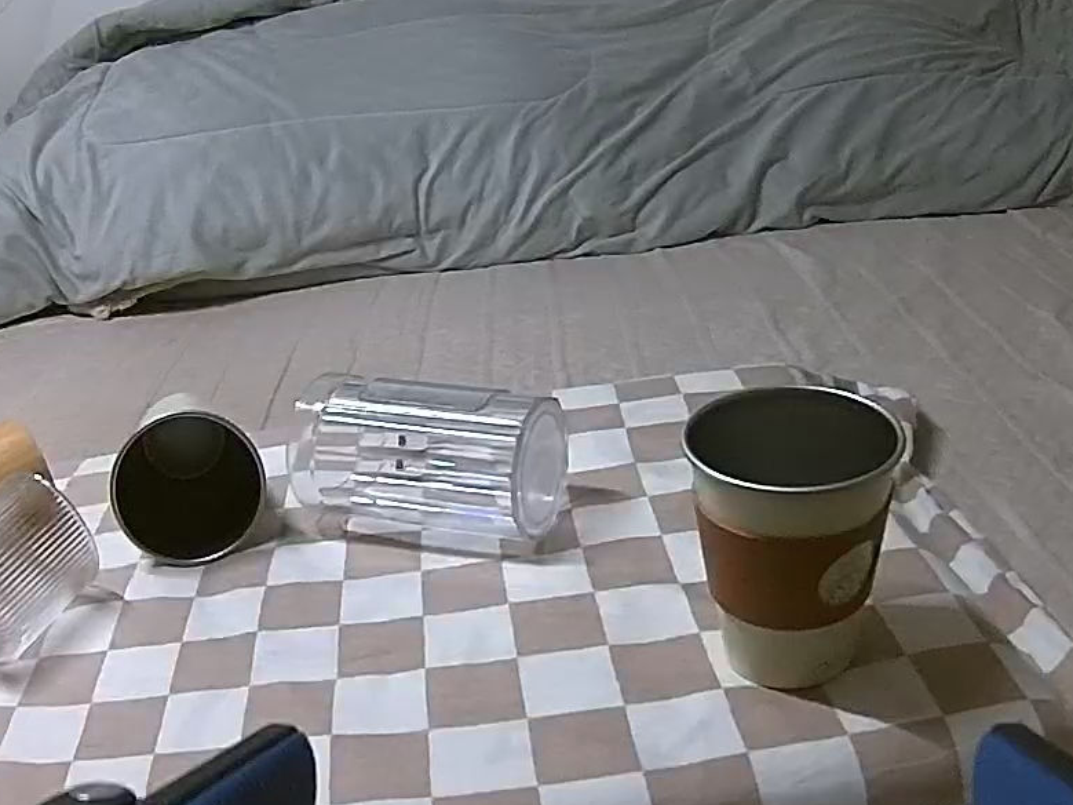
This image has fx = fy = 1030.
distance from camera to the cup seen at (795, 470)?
38 centimetres
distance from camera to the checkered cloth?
37 centimetres
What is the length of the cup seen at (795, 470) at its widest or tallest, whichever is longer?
12 centimetres
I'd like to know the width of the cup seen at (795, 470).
7 centimetres
